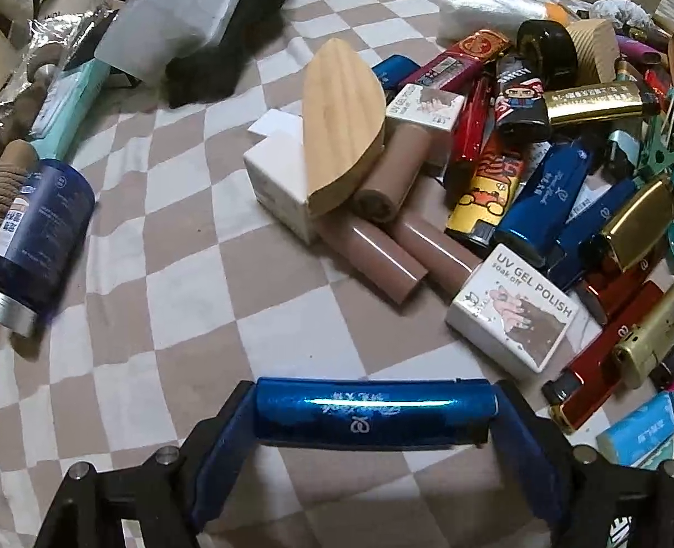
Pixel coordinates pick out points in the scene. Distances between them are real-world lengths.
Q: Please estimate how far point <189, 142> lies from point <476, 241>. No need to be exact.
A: 16 centimeters
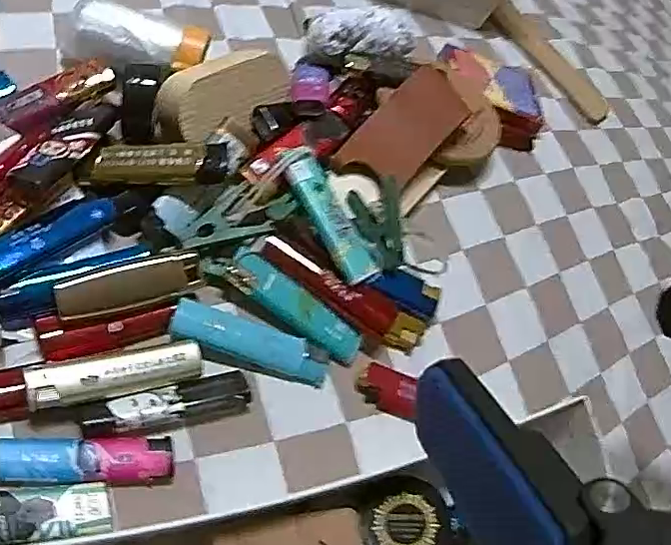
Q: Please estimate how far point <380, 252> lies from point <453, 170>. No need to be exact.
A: 12 centimeters
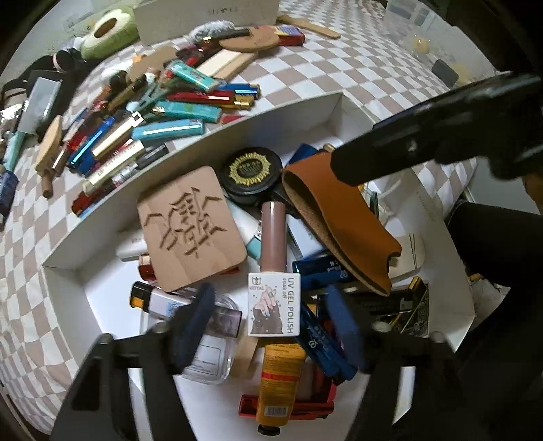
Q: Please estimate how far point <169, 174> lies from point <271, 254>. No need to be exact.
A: 9 centimeters
